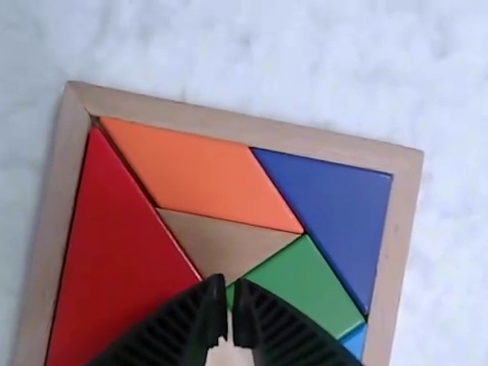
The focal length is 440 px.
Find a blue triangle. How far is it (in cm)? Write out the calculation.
Location: (338, 201)
Edge pixels: (308, 232), (390, 175)
Apparent span = √((390 − 308)² + (232 − 175)²) = 100 px
Physical span ≈ 3.3 cm
Depth = focal length × physical span / apparent span = 440 × 3.3 / 100 = 14.5 cm
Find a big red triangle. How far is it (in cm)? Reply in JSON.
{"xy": [125, 266], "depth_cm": 14.4}
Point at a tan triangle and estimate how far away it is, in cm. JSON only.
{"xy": [230, 249], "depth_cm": 14.4}
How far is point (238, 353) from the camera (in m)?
0.15
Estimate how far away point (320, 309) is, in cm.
14.5
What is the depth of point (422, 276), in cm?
15.6
